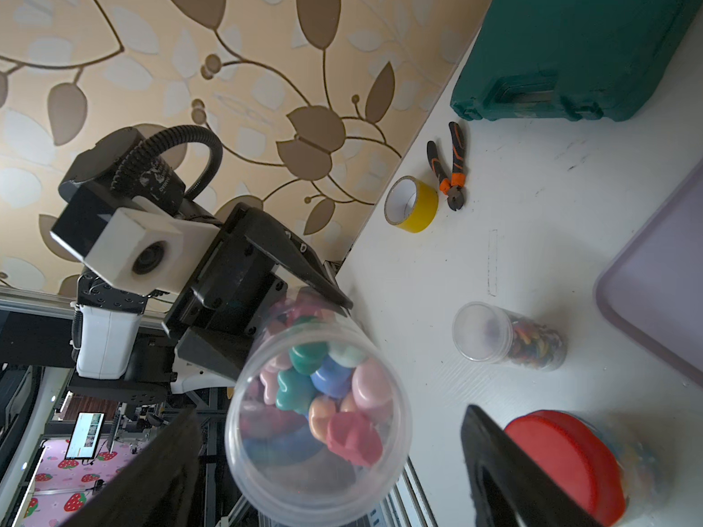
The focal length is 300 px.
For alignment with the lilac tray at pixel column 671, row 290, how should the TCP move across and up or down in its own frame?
Right by 0.309 meters / down by 0.060 meters
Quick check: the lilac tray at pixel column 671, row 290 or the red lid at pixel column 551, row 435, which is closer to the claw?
The red lid
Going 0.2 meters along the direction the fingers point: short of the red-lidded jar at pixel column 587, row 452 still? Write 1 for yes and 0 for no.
0
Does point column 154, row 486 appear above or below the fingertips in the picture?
Below
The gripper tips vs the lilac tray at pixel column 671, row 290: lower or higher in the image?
Lower
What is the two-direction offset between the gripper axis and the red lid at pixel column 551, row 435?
Right by 0.163 meters / down by 0.118 meters
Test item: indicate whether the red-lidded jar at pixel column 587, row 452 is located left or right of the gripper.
Right
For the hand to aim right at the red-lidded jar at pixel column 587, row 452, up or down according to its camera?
Down
